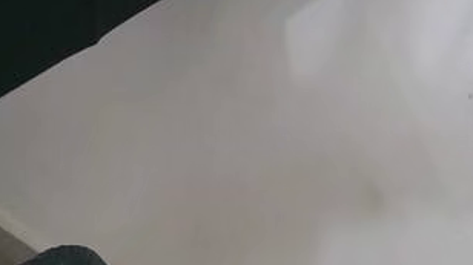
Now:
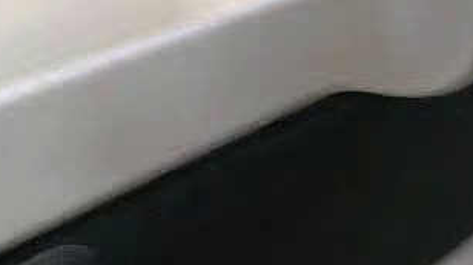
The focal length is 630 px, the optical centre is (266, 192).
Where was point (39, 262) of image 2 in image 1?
on the gripper
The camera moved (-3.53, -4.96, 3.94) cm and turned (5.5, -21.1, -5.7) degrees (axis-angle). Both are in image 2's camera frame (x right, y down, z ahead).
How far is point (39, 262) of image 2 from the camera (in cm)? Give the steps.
In image 1: it moves with the camera, so can't triangulate
Depth by eye: about 8.7 cm
